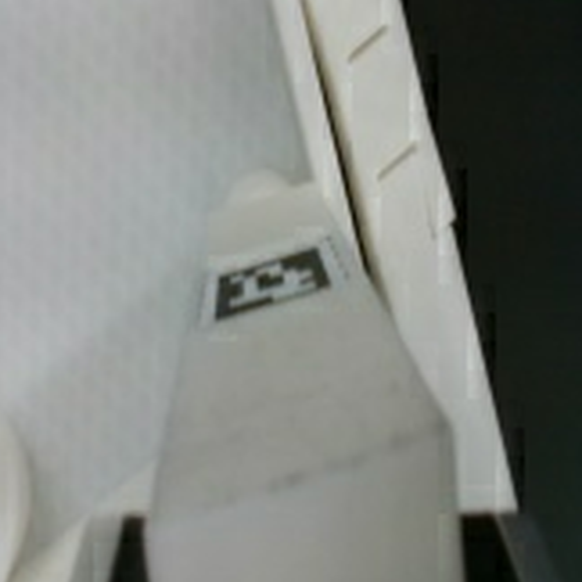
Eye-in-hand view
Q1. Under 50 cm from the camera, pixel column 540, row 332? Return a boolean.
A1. true

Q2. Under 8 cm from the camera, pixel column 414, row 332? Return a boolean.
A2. false

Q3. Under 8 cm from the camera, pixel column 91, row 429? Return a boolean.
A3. false

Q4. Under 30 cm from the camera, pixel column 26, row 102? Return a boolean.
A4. true

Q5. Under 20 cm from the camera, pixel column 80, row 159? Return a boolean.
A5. true

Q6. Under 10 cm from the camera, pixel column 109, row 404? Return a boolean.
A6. false

